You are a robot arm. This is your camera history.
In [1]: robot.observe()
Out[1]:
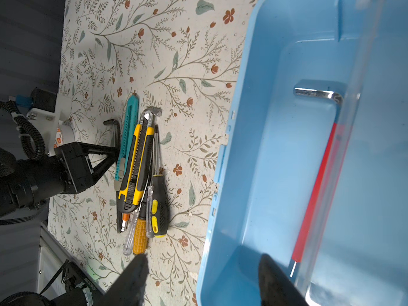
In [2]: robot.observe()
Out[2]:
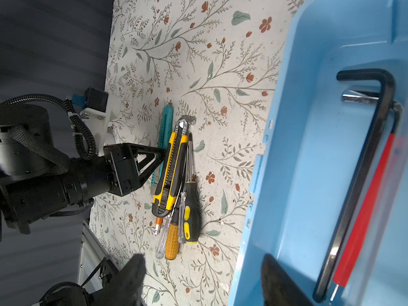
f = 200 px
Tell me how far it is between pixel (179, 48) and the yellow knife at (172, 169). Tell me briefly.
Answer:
About 206 millimeters apart.
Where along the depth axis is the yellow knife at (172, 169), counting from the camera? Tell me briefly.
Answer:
Close to 334 millimeters.
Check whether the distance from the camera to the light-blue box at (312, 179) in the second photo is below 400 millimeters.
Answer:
yes
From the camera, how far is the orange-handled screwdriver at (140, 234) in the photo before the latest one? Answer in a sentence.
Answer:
Its depth is about 310 millimeters.
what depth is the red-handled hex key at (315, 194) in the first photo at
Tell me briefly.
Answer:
Looks like 186 millimeters.
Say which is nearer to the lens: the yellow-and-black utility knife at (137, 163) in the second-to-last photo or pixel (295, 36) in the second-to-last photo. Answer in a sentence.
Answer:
Pixel (295, 36) in the second-to-last photo is nearer.
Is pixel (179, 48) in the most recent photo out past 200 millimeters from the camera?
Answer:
yes
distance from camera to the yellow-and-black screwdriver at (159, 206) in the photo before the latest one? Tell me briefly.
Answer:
287 millimeters or so.
